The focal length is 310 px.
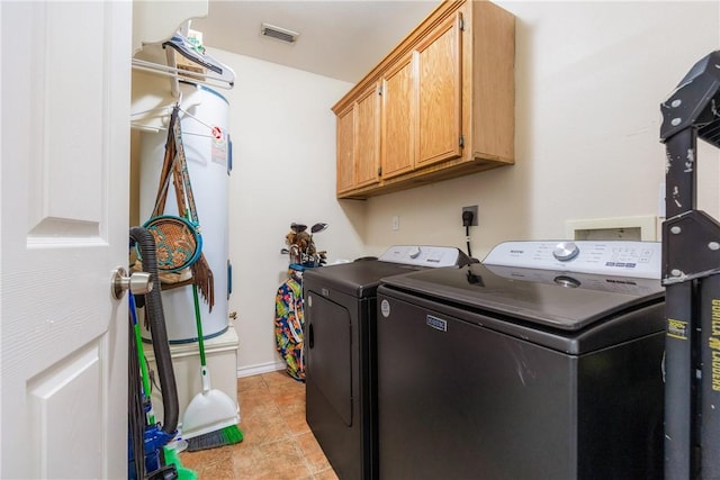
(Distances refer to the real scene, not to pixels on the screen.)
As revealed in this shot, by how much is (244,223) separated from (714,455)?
2.61 meters

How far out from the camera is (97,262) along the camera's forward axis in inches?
23.9

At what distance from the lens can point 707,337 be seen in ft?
1.63

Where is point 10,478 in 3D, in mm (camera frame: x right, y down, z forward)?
(-410, 280, 367)

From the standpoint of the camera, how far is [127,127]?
76 centimetres

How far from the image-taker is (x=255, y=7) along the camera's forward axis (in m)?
2.02

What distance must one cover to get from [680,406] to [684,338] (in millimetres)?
115

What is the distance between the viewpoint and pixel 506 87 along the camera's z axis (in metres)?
1.61

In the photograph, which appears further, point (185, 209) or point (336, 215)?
point (336, 215)

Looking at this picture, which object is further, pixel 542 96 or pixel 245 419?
pixel 245 419

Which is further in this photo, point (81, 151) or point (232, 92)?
point (232, 92)

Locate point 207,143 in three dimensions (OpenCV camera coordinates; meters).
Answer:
(-0.88, -0.56, 1.82)

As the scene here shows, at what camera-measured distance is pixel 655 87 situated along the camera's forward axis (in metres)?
1.16

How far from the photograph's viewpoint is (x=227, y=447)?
5.43ft

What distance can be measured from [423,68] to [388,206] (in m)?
1.17

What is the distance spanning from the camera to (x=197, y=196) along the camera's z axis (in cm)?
178

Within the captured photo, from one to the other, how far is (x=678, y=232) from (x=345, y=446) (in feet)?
4.55

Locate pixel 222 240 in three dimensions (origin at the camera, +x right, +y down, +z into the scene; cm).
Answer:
(-84, 0, 191)

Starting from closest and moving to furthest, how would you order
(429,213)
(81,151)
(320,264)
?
1. (81,151)
2. (429,213)
3. (320,264)

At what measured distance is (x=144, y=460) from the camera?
3.58ft

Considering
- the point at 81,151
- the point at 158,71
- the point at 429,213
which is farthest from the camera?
the point at 429,213

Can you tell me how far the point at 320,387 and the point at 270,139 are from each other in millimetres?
1997

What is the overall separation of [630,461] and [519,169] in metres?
1.34
